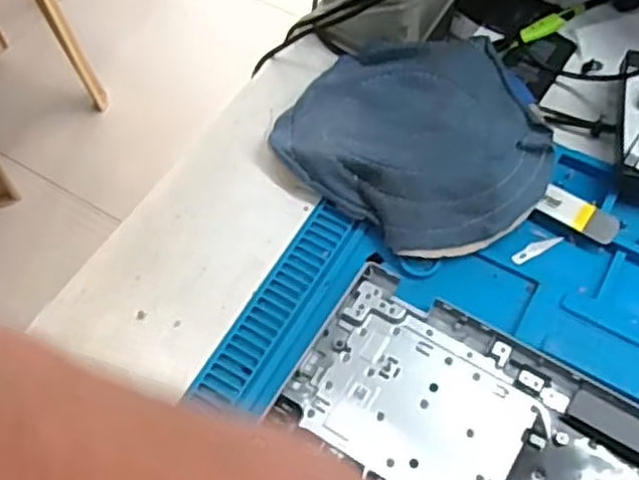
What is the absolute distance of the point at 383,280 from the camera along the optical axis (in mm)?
413

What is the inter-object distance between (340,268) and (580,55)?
23.7 cm

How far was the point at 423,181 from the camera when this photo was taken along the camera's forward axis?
429mm

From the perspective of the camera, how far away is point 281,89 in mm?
494

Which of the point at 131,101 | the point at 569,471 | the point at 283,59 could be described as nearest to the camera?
the point at 569,471

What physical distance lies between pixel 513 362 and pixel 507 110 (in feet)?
0.522

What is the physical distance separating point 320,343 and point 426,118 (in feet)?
0.519

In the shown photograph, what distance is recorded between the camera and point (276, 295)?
417mm

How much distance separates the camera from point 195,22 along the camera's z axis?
5.001ft

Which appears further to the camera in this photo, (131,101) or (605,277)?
(131,101)

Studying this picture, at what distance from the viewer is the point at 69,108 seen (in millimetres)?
1447

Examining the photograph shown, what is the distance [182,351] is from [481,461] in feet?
0.549

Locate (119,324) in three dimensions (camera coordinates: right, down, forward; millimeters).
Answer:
(-112, 47, 405)

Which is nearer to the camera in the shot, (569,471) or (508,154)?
(569,471)

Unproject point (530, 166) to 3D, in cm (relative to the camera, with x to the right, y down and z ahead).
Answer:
(12.6, -4.4, 43.5)

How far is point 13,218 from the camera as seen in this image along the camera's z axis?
1334mm

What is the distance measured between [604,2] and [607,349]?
0.877 feet

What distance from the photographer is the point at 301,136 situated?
45.3cm

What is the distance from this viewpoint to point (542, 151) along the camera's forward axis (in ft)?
1.428

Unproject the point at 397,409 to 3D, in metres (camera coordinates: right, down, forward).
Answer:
(0.041, 0.088, 0.378)

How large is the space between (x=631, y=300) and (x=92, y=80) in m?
1.212

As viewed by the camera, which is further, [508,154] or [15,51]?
[15,51]

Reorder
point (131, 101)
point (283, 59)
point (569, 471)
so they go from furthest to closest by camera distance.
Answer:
point (131, 101), point (283, 59), point (569, 471)
